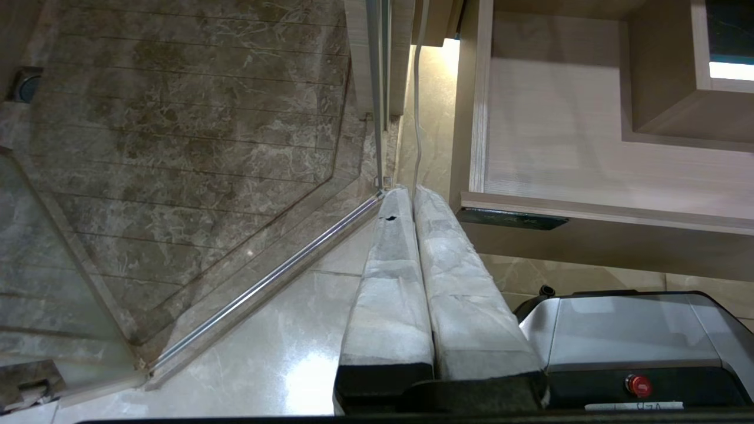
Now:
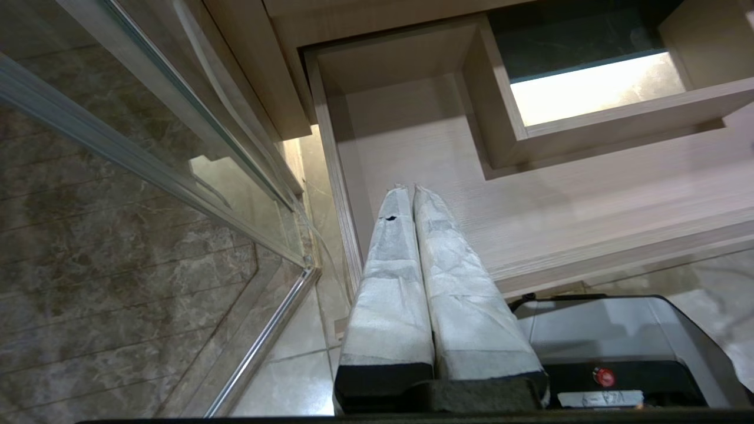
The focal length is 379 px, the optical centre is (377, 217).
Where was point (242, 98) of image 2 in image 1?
out of view
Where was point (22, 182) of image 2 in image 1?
[138, 28]
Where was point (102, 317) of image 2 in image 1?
[171, 173]
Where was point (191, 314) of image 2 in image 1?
[254, 197]
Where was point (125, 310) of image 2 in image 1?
[194, 173]
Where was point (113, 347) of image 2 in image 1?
[173, 204]
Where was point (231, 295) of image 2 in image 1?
[299, 192]
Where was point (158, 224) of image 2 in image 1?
[250, 103]
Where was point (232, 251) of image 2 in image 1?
[313, 151]
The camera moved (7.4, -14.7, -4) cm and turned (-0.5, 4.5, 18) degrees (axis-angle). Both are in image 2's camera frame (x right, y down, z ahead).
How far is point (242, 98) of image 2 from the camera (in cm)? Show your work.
In image 1: out of view, so can't triangulate
Depth by eye ~ 45.1 cm
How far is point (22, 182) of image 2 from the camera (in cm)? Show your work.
In image 1: (138, 28)
Lens distortion: small
Without the rotation = (138, 28) rotated by (0.5, -4.5, -18) degrees = (42, 106)
Disparity in y = 106 - 182 = -76 px
Pixels from centre = 106 - 217 = -111 px
Depth = (focal length * move down - pixels from centre * move ahead) / disparity = (379 * (-14.7) - (-111) * (-4)) / (-76) = (-5571.3 - 444) / (-76) = -6015.3 / (-76) = 79.1 cm
